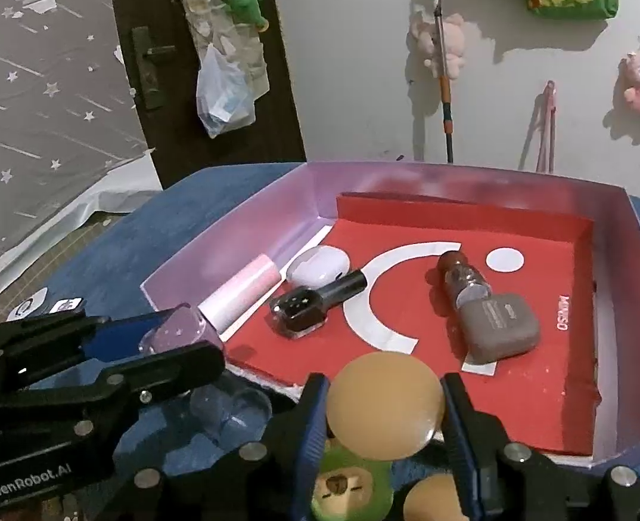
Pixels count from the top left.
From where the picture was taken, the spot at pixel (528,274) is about 256 mm away.
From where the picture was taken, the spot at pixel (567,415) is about 152 mm away.
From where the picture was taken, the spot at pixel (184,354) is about 136 mm away.
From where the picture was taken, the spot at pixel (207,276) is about 301 mm away.
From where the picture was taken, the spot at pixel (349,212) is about 384 mm away.
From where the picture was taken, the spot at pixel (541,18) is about 895 mm away.
